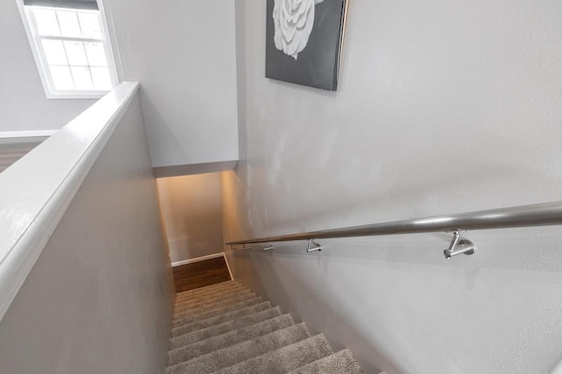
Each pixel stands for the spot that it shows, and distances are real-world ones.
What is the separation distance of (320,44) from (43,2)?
457 centimetres

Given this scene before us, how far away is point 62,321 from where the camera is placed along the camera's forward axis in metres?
0.57

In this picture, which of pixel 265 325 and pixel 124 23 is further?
pixel 124 23

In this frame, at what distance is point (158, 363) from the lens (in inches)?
59.1

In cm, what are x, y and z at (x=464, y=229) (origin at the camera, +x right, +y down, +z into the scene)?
(41, 10, 64)

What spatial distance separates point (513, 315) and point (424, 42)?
740mm

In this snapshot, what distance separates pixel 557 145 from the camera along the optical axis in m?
0.56

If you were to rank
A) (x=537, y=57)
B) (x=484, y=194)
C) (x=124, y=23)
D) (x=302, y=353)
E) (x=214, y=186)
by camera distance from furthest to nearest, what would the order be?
(x=214, y=186), (x=124, y=23), (x=302, y=353), (x=484, y=194), (x=537, y=57)

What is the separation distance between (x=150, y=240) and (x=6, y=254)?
1867mm

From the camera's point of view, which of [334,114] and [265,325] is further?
[265,325]

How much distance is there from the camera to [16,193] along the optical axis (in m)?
0.56

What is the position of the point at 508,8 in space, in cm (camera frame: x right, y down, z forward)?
(48, -38, 62)

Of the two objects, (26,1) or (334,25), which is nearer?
(334,25)

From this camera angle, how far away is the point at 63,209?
61 cm

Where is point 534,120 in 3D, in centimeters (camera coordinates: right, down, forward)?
(51, -13, 59)

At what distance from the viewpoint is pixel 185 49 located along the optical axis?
112 inches

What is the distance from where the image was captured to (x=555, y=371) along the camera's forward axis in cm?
58

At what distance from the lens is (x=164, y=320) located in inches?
83.0

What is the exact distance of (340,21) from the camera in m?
1.13

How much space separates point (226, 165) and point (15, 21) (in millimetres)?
3403

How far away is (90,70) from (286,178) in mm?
4106

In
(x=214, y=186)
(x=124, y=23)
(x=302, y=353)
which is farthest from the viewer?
(x=214, y=186)

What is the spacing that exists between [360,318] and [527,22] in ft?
3.88
